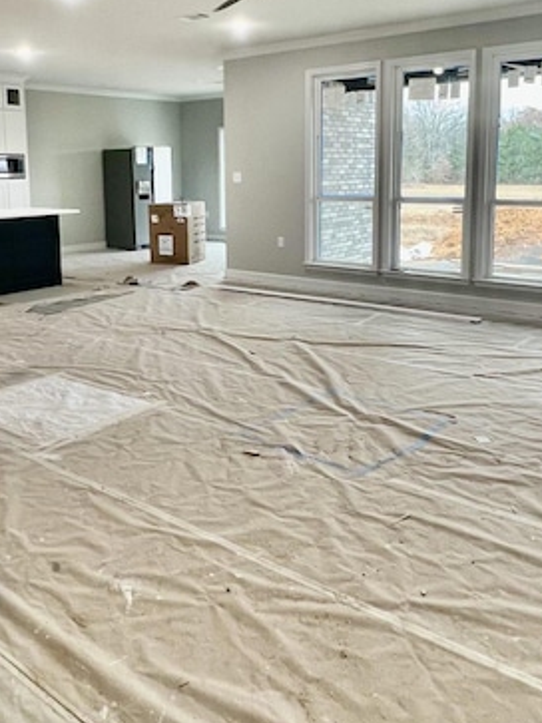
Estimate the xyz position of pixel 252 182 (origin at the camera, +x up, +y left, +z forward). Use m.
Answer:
(2.10, 0.24, 7.29)

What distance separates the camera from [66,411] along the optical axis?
3594 mm

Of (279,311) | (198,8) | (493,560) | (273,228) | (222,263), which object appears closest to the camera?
(493,560)

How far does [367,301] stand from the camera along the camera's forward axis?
21.4ft

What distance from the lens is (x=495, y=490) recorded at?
2.81 meters

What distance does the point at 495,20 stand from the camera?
5.47 metres

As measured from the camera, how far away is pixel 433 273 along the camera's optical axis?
6.32 m

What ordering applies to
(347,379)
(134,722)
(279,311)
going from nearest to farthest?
(134,722)
(347,379)
(279,311)

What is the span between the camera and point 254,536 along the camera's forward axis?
2444 millimetres

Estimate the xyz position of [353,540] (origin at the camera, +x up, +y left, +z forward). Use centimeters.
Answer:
(-58, -27, 244)

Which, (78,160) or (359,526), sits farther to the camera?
(78,160)

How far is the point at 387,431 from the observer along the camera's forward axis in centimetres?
336

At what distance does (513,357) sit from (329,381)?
4.52ft

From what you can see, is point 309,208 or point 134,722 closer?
point 134,722

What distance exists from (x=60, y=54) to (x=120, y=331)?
3.76 metres

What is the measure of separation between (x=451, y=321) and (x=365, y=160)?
195 cm

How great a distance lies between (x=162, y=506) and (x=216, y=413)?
102 centimetres

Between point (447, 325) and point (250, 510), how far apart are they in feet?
11.0

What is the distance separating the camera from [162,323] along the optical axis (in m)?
5.53

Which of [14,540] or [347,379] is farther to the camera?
[347,379]

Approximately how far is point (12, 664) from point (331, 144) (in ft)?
19.5

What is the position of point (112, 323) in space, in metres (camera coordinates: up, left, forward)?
(0.37, 1.37, 5.54)

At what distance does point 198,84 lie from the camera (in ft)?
31.1
